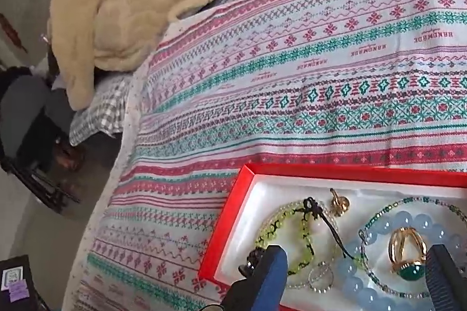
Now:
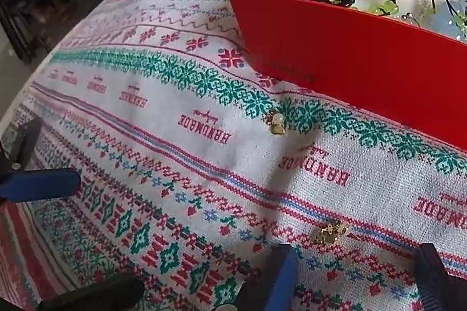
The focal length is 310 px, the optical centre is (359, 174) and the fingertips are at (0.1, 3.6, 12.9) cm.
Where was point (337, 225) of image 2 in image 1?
out of view
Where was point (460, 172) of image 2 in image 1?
out of view
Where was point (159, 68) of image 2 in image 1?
[181, 304]
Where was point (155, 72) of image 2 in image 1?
[180, 307]
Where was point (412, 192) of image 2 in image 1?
out of view
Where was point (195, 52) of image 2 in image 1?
[201, 292]
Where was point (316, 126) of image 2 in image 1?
out of view
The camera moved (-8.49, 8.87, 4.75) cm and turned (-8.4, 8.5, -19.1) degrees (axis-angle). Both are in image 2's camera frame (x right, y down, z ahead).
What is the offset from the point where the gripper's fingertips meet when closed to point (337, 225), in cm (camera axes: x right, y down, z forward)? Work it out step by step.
Match in image 1: out of view, so can't triangulate
Depth by eye: about 12.4 cm
Right of the camera = (x - centre x) * depth / focal length = (337 - 359) * 12.4 / 310 = -0.9 cm
Down from the camera = (y - centre y) * depth / focal length = (225 - 174) * 12.4 / 310 = 2.0 cm
From the fingertips = (right, down, depth) - fingertips = (-0.9, 2.0, 12.4) - (0.1, 3.6, 12.9) = (-1.0, -1.6, -0.5) cm
If I closed now, would that point be between the fingertips? maybe
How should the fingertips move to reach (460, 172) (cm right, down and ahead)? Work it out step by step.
Match in image 1: out of view, so can't triangulate
Depth by eye: about 12.9 cm
Right of the camera: about 4.4 cm
Down from the camera: about -0.1 cm
From the fingertips = (right, down, depth) - fingertips = (4.4, -0.1, 12.9) - (0.1, 3.6, 12.9) = (4.3, -3.7, 0.0) cm
If I closed now, would that point be between the fingertips? no
